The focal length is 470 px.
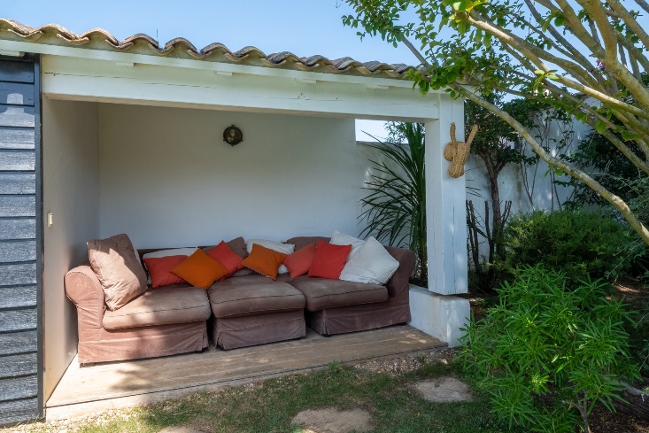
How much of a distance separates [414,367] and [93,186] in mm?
3480

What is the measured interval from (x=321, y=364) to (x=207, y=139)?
2.91m

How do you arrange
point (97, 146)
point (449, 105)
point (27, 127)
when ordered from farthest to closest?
point (97, 146)
point (449, 105)
point (27, 127)

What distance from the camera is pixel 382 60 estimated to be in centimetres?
367

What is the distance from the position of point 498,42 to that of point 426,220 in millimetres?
1688

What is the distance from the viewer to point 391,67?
3549 mm

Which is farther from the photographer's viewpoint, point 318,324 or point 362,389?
point 318,324

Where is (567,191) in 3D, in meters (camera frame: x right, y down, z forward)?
(3.52, -0.36, 6.58)

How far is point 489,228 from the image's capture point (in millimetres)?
5836

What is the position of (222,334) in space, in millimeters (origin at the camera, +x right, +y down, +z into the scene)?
(-829, 963, 3922)

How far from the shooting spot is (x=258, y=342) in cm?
400

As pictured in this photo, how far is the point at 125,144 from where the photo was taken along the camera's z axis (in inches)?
199

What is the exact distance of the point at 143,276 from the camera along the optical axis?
419 cm

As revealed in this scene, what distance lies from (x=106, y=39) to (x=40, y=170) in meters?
0.88

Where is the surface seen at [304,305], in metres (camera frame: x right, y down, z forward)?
(-0.17, 0.77, 4.08)

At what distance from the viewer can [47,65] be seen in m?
2.98

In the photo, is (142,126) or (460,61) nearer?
(460,61)

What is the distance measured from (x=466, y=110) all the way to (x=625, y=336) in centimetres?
405

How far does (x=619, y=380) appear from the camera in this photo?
2.44 m

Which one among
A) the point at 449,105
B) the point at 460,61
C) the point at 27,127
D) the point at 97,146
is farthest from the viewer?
the point at 97,146

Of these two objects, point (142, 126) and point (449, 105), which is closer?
point (449, 105)

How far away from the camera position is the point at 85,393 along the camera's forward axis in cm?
311

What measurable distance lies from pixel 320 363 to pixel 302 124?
9.89ft
